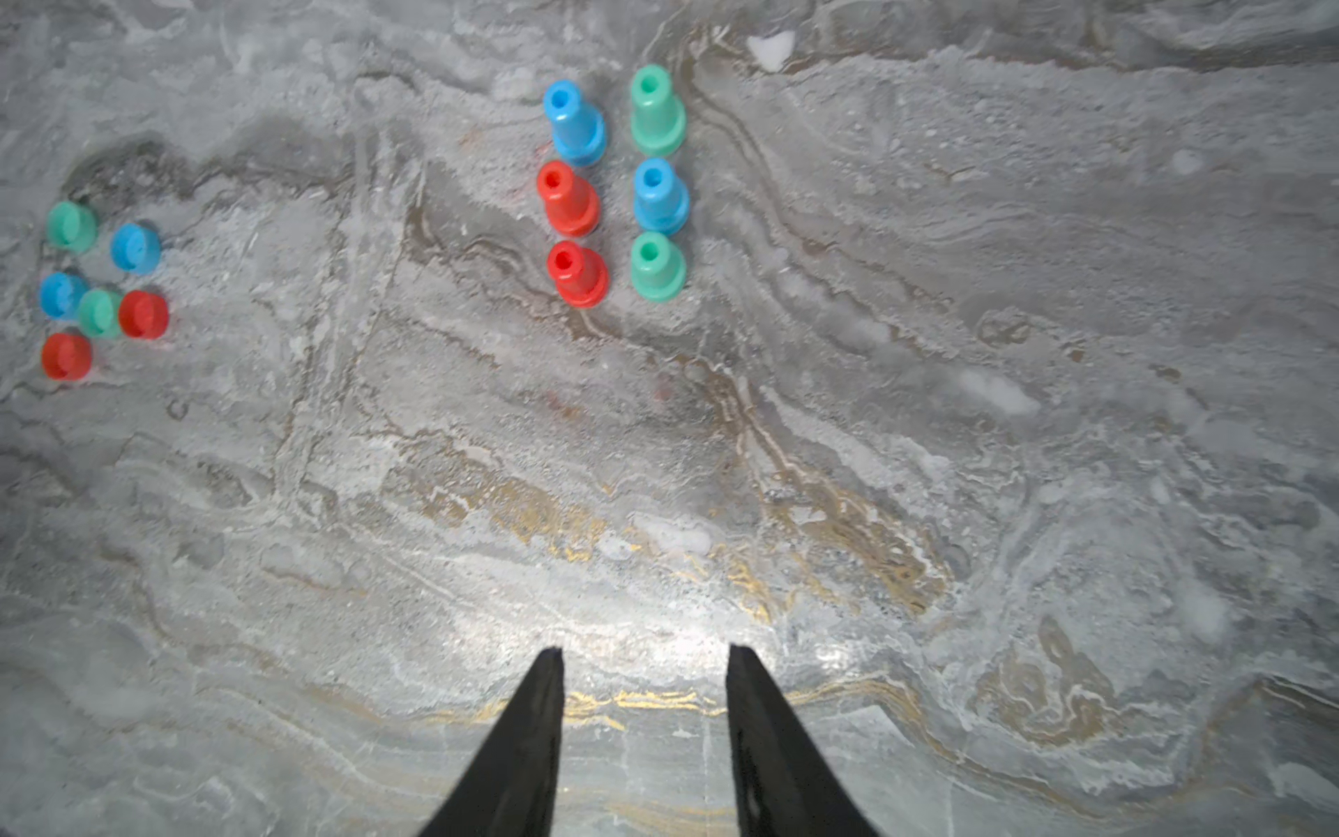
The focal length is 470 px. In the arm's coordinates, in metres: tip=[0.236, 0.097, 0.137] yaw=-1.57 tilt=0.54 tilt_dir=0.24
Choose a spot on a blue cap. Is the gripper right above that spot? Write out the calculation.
Blue cap: at (574, 117)
Going straight down, the gripper lands at: (690, 540)
Gap right in the picture ≈ -0.049 m
Gap up in the picture ≈ 0.174 m
Picture right, in the arm's axes = (cos(yaw), sin(yaw)) = (cos(-1.57), sin(-1.57)) = (0.001, -1.000)
Picture up, in the arm's axes = (-sin(yaw), cos(yaw)) = (1.000, 0.001)
Move = gap right × picture right + gap up × picture up = -0.049 × (0.001, -1.000) + 0.174 × (1.000, 0.001) = (0.174, 0.049) m
Target = tip + move = (0.236, 0.097) + (0.174, 0.049) = (0.410, 0.146) m
Length of the move = √(0.174² + 0.049²) = 0.181 m
Lined up (within 0.02 m)? 0.181 ≥ 0.02, so no
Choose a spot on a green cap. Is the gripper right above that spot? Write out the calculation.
Green cap: at (657, 259)
Going straight down, the gripper lands at: (690, 540)
Gap right in the picture ≈ -0.012 m
Gap up in the picture ≈ 0.113 m
Picture right, in the arm's axes = (cos(yaw), sin(yaw)) = (cos(-1.57), sin(-1.57)) = (0.001, -1.000)
Picture up, in the arm's axes = (-sin(yaw), cos(yaw)) = (1.000, 0.001)
Move = gap right × picture right + gap up × picture up = -0.012 × (0.001, -1.000) + 0.113 × (1.000, 0.001) = (0.113, 0.012) m
Target = tip + move = (0.236, 0.097) + (0.113, 0.012) = (0.349, 0.109) m
Length of the move = √(0.113² + 0.012²) = 0.114 m
Lined up (within 0.02 m)? 0.114 ≥ 0.02, so no
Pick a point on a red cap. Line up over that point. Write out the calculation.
Red cap: at (569, 199)
Going straight down, the gripper lands at: (690, 540)
Gap right in the picture ≈ -0.051 m
Gap up in the picture ≈ 0.142 m
Picture right, in the arm's axes = (cos(yaw), sin(yaw)) = (cos(-1.57), sin(-1.57)) = (0.001, -1.000)
Picture up, in the arm's axes = (-sin(yaw), cos(yaw)) = (1.000, 0.001)
Move = gap right × picture right + gap up × picture up = -0.051 × (0.001, -1.000) + 0.142 × (1.000, 0.001) = (0.142, 0.051) m
Target = tip + move = (0.236, 0.097) + (0.142, 0.051) = (0.378, 0.148) m
Length of the move = √(0.142² + 0.051²) = 0.151 m
Already lined up (within 0.02 m)? 0.151 ≥ 0.02, so no
